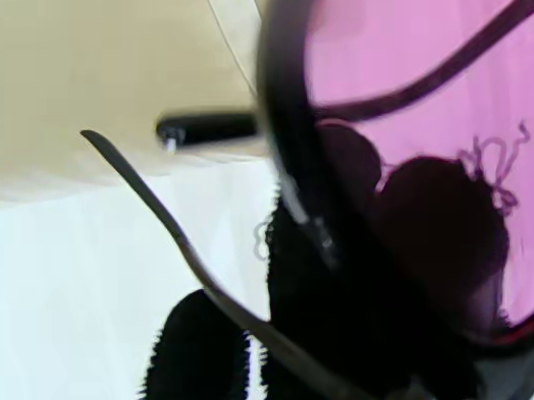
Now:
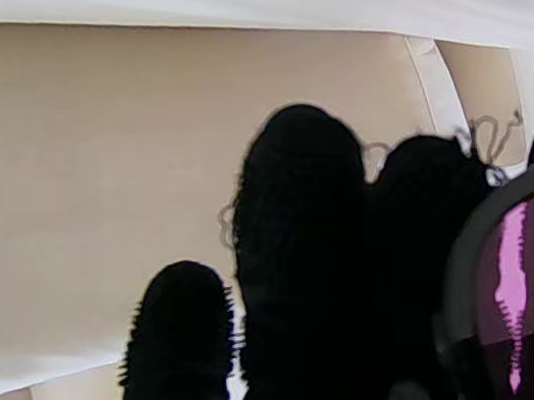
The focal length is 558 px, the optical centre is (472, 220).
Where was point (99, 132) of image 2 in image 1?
out of view
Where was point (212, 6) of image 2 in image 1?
out of view
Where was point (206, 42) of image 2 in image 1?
out of view
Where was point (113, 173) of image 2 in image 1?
out of view
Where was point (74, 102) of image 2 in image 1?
out of view
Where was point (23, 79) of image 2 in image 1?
out of view
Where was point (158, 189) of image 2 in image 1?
out of view
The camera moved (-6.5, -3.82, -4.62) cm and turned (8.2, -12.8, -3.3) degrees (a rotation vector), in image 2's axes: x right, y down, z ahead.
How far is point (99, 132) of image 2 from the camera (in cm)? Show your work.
Match in image 1: out of view, so can't triangulate
Estimated depth: about 34.2 cm
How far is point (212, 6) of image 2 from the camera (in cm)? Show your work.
Match in image 1: out of view, so can't triangulate
Estimated depth: about 37.1 cm
